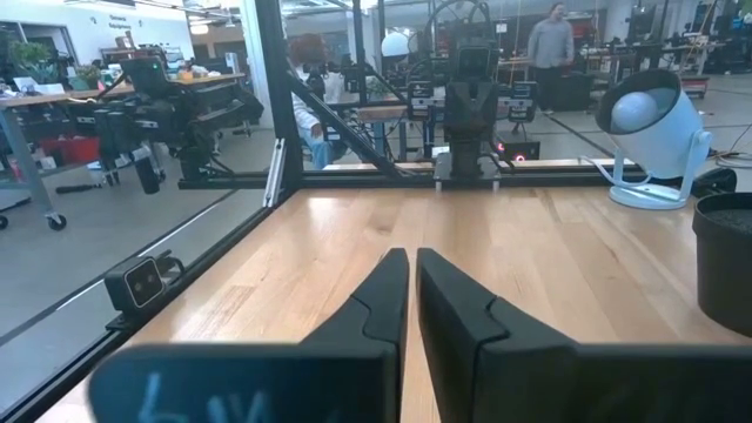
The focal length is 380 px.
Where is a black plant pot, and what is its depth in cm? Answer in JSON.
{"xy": [722, 223], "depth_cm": 31.3}
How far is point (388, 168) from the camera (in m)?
0.765
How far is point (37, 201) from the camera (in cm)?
292.2
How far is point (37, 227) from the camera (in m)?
2.715
